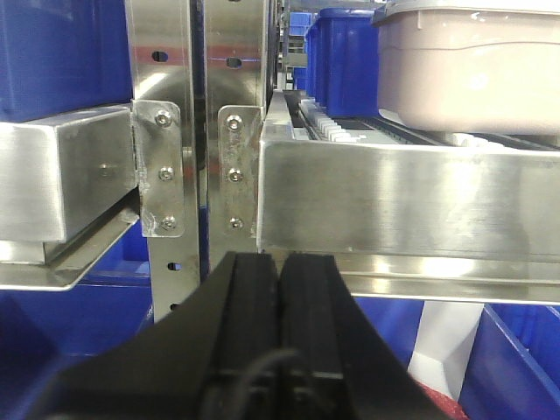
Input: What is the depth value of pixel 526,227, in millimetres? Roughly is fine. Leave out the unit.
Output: 257
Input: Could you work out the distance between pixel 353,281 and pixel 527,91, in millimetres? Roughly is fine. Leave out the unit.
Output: 326
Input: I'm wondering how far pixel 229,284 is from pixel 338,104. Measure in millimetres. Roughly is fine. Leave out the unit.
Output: 661
